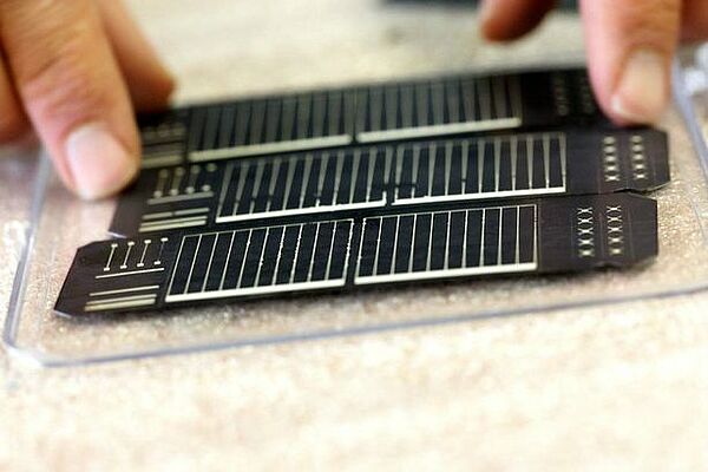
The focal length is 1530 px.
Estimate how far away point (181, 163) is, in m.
0.35
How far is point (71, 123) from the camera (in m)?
0.34
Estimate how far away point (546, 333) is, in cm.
28.5
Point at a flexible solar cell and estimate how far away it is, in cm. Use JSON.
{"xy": [362, 250], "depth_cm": 30.2}
